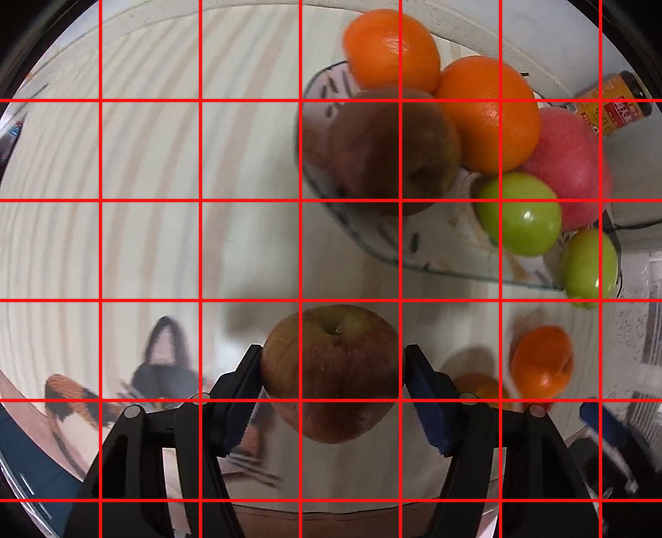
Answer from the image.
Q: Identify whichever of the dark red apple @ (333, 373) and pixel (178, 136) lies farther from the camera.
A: Pixel (178, 136).
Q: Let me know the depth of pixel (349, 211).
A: Around 4.7in.
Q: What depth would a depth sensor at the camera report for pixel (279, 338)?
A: Around 4.1in.
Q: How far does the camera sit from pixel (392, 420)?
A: Around 6.0in.
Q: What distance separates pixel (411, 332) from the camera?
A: Around 6.0in.
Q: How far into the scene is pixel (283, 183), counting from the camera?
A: Around 5.7in.
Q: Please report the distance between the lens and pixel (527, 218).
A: Around 4.3in.
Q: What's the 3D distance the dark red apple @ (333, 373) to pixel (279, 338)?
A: Around 1.1in.
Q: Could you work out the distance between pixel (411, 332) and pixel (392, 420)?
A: Around 2.5in.
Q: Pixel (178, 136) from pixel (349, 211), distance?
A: Around 5.4in.
